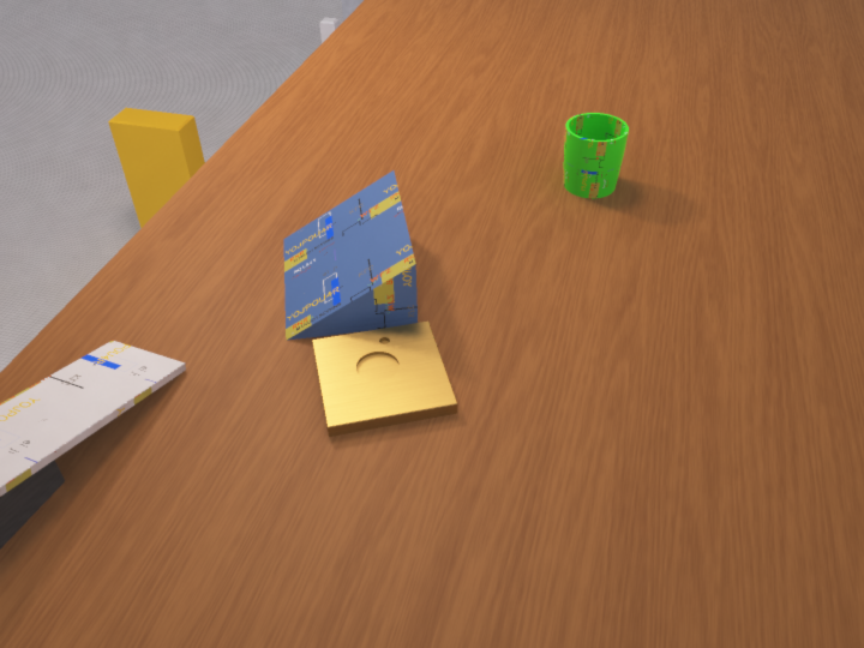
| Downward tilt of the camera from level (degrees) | 41 |
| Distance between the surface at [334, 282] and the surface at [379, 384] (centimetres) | 11.8 |
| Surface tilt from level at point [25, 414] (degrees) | 15 |
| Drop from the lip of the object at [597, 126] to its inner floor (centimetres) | 6.5 |
